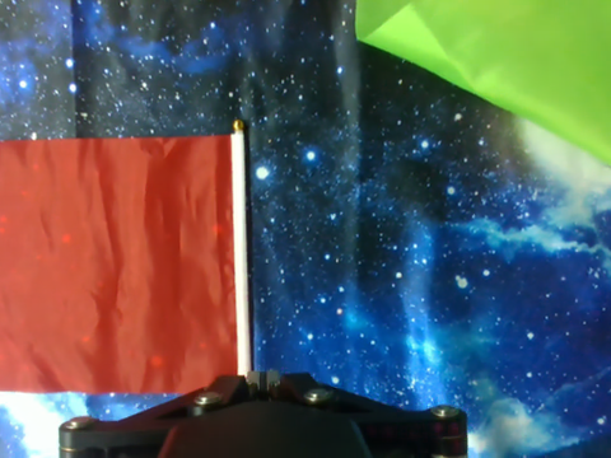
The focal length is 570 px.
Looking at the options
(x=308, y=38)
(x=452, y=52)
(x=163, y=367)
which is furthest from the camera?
(x=163, y=367)

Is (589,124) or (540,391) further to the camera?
(540,391)

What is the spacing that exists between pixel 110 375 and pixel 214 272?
11.7cm

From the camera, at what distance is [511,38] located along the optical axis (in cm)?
38.9

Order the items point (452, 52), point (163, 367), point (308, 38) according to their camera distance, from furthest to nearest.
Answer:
point (163, 367)
point (308, 38)
point (452, 52)

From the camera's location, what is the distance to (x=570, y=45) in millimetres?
394

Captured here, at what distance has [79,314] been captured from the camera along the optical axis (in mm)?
440

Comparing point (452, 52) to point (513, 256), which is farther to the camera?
point (513, 256)

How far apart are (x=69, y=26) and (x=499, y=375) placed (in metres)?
0.411

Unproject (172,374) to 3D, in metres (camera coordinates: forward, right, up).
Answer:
(0.442, -0.103, -0.113)

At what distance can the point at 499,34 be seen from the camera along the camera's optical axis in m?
0.388

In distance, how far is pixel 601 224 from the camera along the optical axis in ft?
1.392

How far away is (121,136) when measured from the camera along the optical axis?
426mm

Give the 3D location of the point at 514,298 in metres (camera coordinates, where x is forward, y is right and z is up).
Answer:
(0.432, 0.153, -0.051)

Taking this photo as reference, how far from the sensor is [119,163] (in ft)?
1.400

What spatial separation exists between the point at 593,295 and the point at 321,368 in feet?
0.670

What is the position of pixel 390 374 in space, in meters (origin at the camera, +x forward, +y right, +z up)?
(0.439, 0.064, -0.110)

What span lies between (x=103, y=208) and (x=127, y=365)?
12.4cm

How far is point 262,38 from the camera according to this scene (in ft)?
1.367

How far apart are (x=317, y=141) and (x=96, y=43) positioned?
7.09 inches

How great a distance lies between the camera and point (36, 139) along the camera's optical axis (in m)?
0.428

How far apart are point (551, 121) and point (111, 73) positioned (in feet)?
1.031
